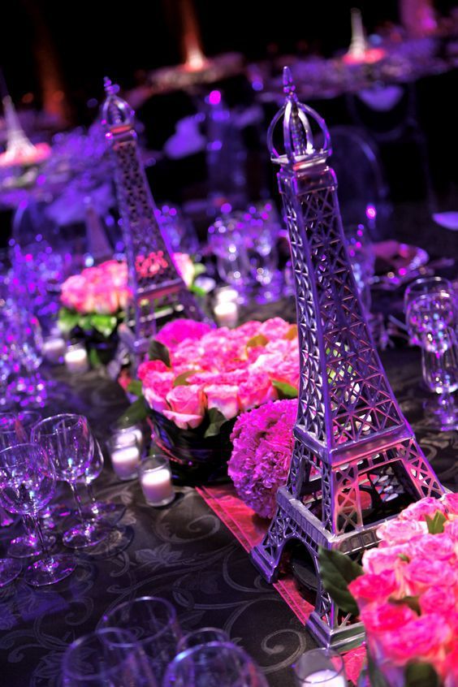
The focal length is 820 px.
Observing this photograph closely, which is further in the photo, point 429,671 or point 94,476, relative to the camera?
point 94,476

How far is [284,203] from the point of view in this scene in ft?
5.18

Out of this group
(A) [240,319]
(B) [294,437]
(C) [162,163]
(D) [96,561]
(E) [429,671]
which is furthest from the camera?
(C) [162,163]

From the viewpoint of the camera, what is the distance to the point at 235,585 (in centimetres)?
185

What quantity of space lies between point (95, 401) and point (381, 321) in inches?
42.7

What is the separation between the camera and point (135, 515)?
2268 mm

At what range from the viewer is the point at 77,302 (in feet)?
11.2

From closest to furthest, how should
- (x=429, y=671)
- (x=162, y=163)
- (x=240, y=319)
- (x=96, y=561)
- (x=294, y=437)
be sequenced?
1. (x=429, y=671)
2. (x=294, y=437)
3. (x=96, y=561)
4. (x=240, y=319)
5. (x=162, y=163)

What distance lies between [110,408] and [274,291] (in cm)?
98

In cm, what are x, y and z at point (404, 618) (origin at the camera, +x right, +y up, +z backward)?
(25, -39, -117)

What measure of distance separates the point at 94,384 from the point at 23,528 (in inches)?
37.2

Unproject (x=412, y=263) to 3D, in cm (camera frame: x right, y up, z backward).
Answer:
(72, 31, -322)

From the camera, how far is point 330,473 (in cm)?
162

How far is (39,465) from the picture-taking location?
201 centimetres

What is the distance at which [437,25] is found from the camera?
944cm

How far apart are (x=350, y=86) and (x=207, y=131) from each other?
1.44 meters

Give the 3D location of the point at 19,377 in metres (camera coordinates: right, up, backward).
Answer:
(-0.83, -0.13, -3.27)

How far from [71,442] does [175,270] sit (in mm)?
1188

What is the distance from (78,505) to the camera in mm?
2221

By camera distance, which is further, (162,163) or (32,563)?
(162,163)

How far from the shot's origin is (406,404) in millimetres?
2490

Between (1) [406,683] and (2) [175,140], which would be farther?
(2) [175,140]

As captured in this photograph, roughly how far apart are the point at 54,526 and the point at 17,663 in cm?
58
